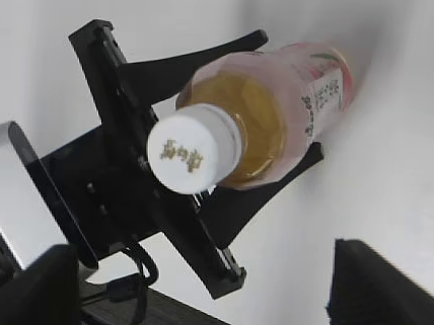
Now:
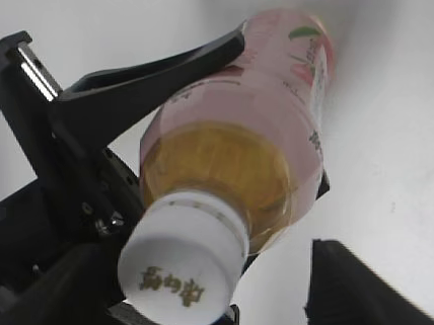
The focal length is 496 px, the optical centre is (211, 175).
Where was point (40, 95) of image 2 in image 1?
[112, 64]
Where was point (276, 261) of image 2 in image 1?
[287, 259]
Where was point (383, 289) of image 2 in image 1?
on the gripper
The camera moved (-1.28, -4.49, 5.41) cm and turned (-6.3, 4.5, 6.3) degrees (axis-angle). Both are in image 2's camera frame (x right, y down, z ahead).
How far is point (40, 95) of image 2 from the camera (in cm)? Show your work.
Match in image 1: (112, 64)
Lens distortion: small
Corrected for the turn = (112, 64) rotated by (6.3, -4.5, -6.3) degrees = (52, 17)
Parallax in y = 17 - 95 = -78 px
Pixels from centre = 17 - 175 = -158 px
Depth = (focal length · move down - pixels from centre · move ahead) / parallax = (496 · (-4.49) - (-158) · 5.41) / (-78) = (-2227.04 - (-854.78)) / (-78) = -1372.26 / (-78) = 17.6 cm
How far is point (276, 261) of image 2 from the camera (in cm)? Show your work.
Match in image 1: (287, 259)
Lens distortion: small
Corrected for the turn = (287, 259) rotated by (6.3, -4.5, -6.3) degrees = (253, 197)
Parallax in y = 197 - 261 = -64 px
Pixels from centre = 197 - 175 = 22 px
Depth = (focal length · move down - pixels from centre · move ahead) / parallax = (496 · (-4.49) - 22 · 5.41) / (-64) = (-2227.04 - 119.02) / (-64) = -2346.06 / (-64) = 36.7 cm
